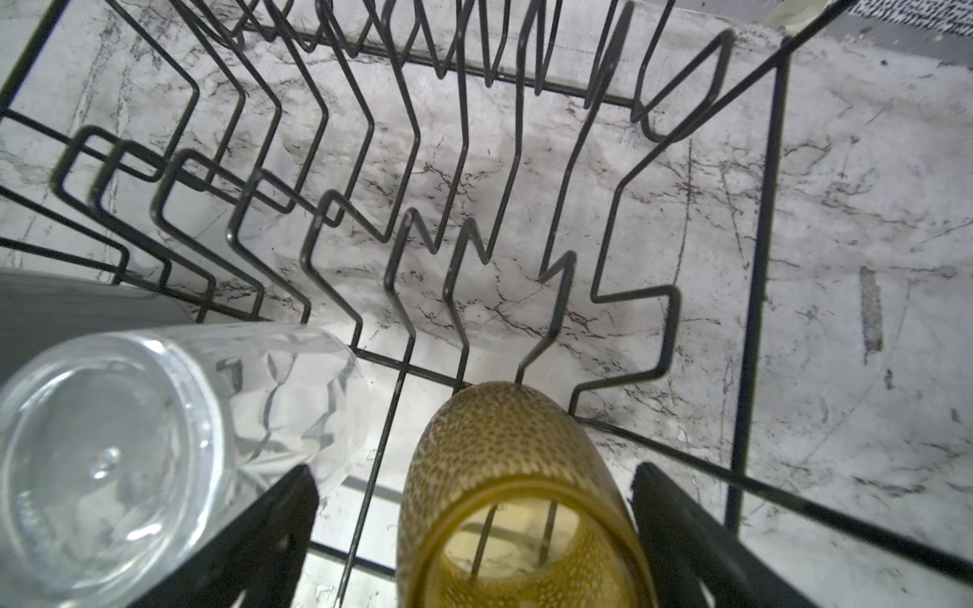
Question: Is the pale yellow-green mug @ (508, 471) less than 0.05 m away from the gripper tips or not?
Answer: yes

